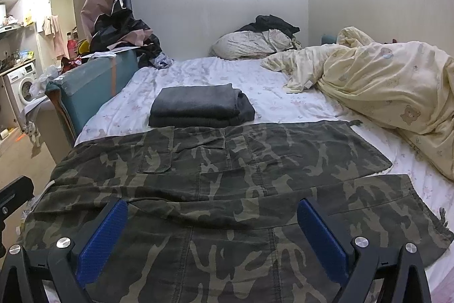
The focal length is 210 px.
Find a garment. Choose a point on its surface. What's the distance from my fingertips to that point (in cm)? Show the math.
Where the fingertips would meet: pixel (214, 199), depth ≈ 12.9 cm
Garment: pixel (178, 106), depth ≈ 61.1 cm
Ahead = object depth - fingertip depth = 61.1 - 12.9 = 48.2 cm
Right of the fingertips ≈ -10.4 cm
Down from the fingertips ≈ -14.6 cm
Total distance = √(ahead² + right² + down²) = √(48.2² + (-10.4)² + (-14.6)²) = 51.4 cm
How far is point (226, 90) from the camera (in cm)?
69.9
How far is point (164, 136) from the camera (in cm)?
56.7
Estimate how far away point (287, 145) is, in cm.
50.3
